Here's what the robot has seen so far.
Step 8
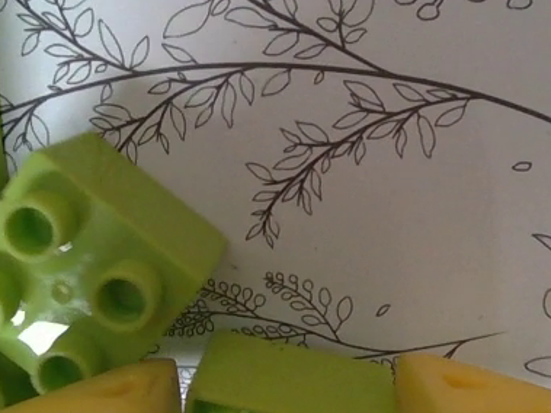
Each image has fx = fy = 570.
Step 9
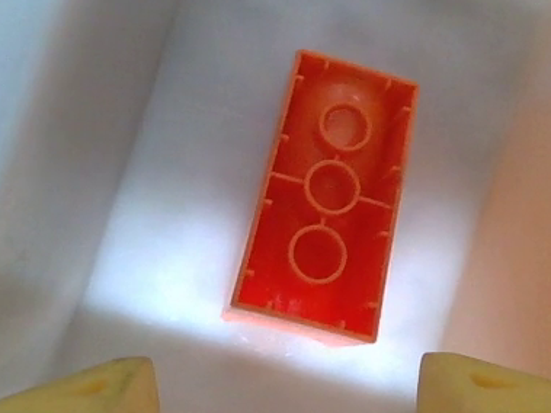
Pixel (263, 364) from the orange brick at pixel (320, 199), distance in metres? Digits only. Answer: 0.054
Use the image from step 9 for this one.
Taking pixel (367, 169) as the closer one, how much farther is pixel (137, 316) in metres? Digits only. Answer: 0.021
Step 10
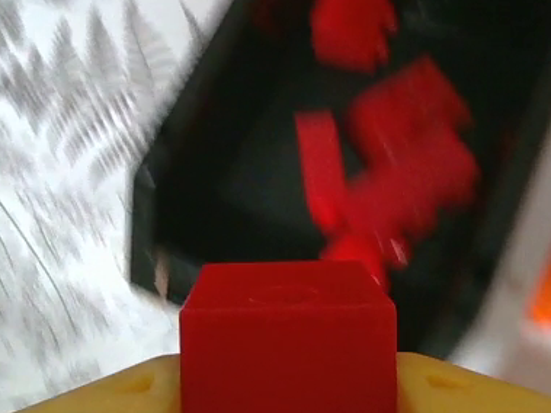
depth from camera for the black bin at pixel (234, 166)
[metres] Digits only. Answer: 0.258
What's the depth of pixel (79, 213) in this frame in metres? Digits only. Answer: 0.273
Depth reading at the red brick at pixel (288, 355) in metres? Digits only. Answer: 0.078
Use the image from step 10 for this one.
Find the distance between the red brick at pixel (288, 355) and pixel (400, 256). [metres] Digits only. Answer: 0.141
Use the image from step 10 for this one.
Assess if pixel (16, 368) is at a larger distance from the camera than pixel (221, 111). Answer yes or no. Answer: yes
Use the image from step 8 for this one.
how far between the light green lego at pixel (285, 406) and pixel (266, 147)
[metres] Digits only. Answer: 0.041
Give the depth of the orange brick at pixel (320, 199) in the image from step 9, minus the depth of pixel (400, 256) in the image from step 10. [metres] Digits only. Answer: -0.081
